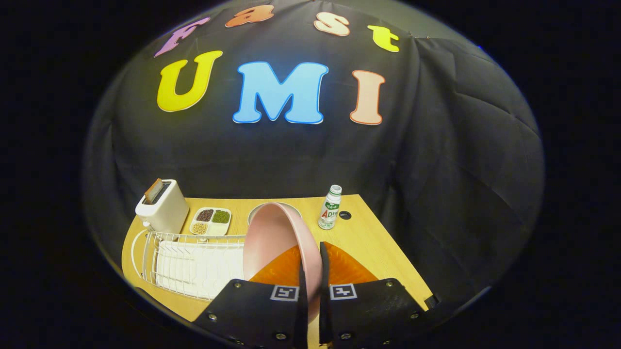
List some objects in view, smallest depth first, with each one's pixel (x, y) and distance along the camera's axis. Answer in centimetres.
- white divided tray: [213, 229]; 43.8 cm
- blue letter M: [302, 85]; 46.6 cm
- white bottle: [330, 207]; 47.8 cm

